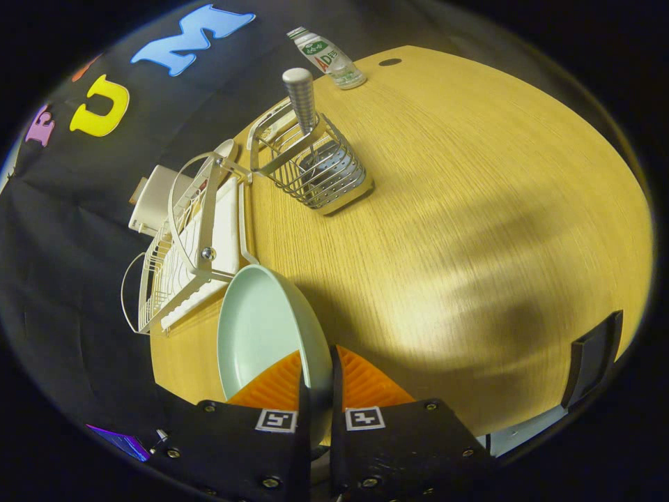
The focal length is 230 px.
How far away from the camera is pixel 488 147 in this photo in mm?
158

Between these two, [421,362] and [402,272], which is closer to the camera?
[421,362]

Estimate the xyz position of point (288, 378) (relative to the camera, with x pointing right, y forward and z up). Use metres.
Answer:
(-0.022, 0.094, -0.072)

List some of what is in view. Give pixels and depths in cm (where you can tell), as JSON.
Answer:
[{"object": "wire basket", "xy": [317, 167]}, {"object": "white wire dish rack", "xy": [188, 244]}, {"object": "grey spoon handle", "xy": [300, 97]}, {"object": "pale green plate", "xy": [261, 328], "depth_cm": 20.0}, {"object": "small plastic bottle", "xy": [327, 57]}, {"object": "white box", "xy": [157, 199], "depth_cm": 46.2}]

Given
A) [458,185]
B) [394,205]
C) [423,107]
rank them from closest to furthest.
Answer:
[458,185], [394,205], [423,107]

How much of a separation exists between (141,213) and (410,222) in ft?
1.989

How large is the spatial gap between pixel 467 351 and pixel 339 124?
1.169 feet

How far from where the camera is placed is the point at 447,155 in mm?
182

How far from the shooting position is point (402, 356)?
0.477ft

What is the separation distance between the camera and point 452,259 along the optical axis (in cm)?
15.2

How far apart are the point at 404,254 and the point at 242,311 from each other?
0.173m

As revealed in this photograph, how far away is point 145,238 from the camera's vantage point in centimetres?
87.1

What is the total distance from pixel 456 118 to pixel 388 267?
0.210m

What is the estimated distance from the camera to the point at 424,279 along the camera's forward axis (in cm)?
15.8

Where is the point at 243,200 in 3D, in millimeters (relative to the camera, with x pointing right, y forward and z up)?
(-144, 338, 94)

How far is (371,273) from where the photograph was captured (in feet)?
0.608

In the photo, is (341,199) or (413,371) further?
(341,199)

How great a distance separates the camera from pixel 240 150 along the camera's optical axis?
0.483 m
